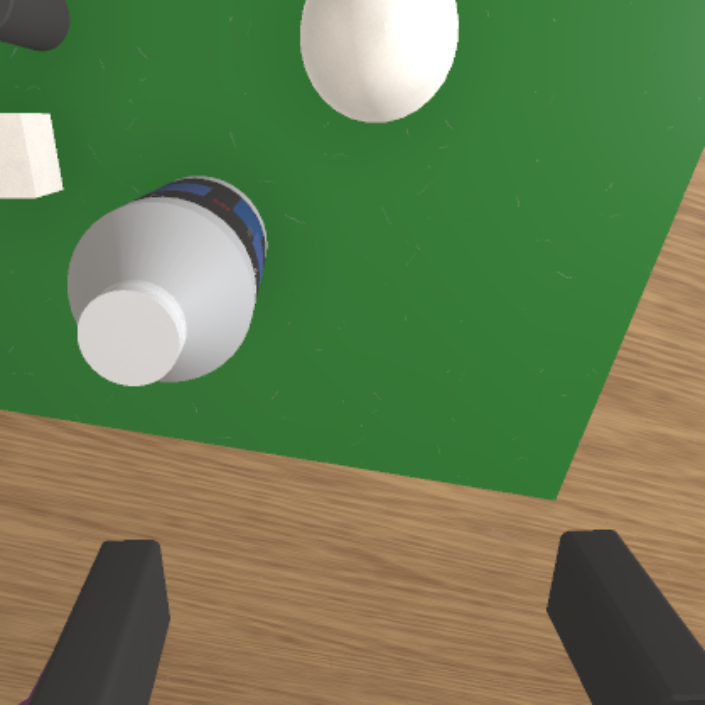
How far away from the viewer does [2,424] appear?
354 millimetres

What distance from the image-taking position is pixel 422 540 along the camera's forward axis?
16.01 inches

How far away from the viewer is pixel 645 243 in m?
0.35

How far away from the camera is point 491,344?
0.36 metres

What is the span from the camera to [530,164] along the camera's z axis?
0.33m

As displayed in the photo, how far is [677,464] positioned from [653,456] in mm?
18

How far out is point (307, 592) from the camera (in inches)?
16.32

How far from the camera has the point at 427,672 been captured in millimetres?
448

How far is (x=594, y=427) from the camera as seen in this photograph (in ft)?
1.27

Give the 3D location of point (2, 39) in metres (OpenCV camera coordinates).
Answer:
(-0.141, -0.125, 0.249)

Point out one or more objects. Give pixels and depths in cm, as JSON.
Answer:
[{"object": "ball", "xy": [378, 31], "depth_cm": 24.2}, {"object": "cube", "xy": [2, 154], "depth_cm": 27.3}, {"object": "bottle", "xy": [167, 282], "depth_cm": 19.6}]

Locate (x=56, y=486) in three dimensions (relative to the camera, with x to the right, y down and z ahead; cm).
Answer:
(-18.5, 8.4, 37.1)

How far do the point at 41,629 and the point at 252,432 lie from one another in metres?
0.22

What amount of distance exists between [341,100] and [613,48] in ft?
0.47

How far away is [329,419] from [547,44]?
22.3cm
